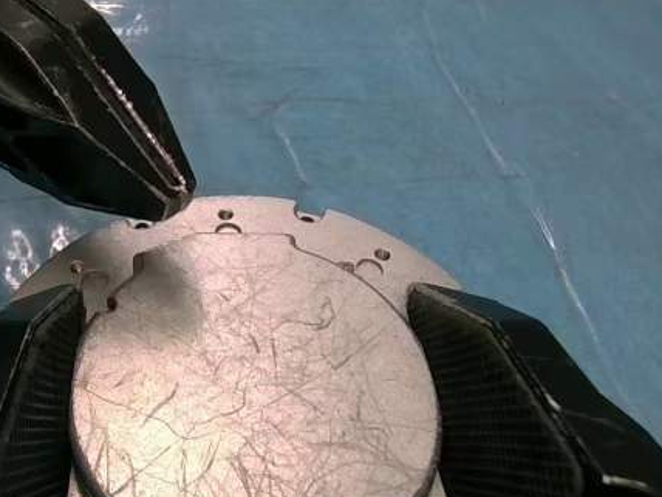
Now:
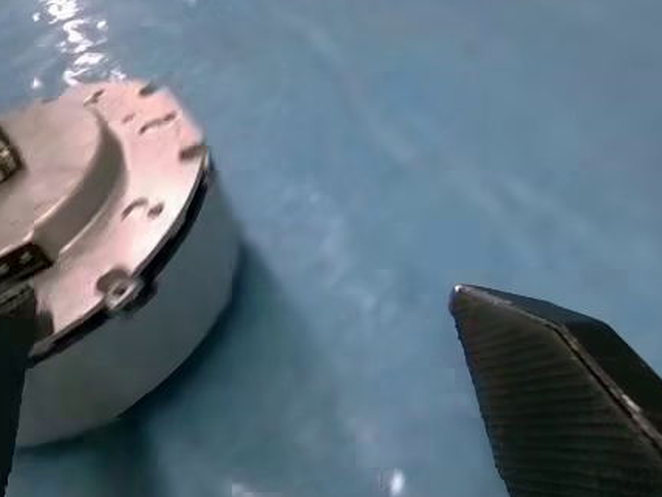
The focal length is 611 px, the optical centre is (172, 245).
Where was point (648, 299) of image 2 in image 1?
out of view
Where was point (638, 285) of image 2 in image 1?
out of view
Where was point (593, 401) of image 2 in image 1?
on the gripper
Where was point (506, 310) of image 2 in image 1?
on the gripper
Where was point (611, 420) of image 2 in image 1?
on the gripper
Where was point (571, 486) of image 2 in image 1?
on the gripper
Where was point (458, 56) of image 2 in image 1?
out of view
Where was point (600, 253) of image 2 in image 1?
out of view
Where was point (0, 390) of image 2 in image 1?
on the gripper
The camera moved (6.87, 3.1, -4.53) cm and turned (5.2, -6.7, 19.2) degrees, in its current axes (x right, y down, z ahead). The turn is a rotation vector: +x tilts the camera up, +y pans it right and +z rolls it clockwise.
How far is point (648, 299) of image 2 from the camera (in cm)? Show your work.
In image 1: out of view, so can't triangulate
Estimated depth ≈ 12.1 cm
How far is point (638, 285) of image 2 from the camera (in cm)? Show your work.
In image 1: out of view, so can't triangulate
Estimated depth ≈ 12.4 cm
